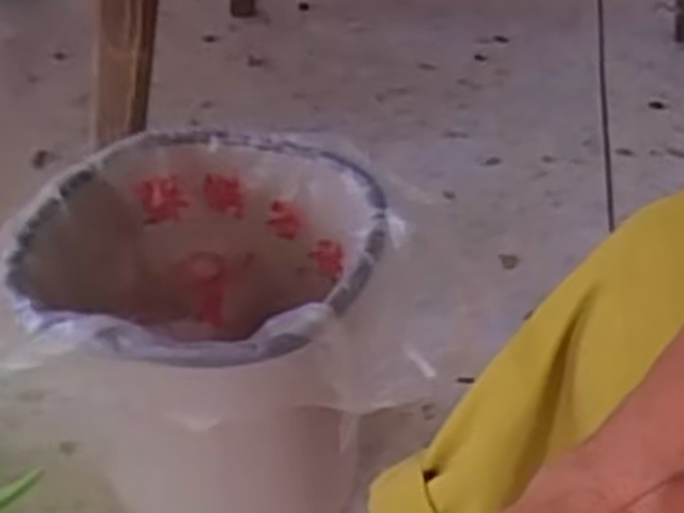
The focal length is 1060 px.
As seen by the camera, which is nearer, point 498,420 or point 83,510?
point 498,420

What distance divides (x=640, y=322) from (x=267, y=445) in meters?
0.390

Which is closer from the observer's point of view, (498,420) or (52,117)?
(498,420)

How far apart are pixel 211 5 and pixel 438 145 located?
49.9cm

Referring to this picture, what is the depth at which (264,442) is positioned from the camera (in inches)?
27.87

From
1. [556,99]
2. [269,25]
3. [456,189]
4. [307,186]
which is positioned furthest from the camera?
[269,25]

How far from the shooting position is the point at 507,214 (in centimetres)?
115.5

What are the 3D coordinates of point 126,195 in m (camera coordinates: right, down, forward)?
(-0.152, -0.044, 0.794)

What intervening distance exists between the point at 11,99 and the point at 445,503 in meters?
1.066

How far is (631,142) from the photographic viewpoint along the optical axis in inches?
49.02

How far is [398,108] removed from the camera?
1.338 metres

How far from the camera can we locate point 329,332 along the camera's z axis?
0.652 meters

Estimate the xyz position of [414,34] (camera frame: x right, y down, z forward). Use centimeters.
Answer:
(10.1, -30.3, 145.0)

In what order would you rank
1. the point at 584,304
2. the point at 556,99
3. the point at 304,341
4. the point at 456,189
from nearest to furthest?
the point at 584,304, the point at 304,341, the point at 456,189, the point at 556,99

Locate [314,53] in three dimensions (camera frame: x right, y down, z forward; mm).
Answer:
(-35, -275, 1461)

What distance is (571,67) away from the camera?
4.547 ft

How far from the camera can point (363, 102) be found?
1342 millimetres

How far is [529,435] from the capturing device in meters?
0.421

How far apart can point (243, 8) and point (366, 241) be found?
91.1 cm

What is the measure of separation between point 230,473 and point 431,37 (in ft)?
2.849

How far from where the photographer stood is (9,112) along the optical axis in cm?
136.8

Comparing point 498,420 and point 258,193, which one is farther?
point 258,193

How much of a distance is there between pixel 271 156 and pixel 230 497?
0.247m
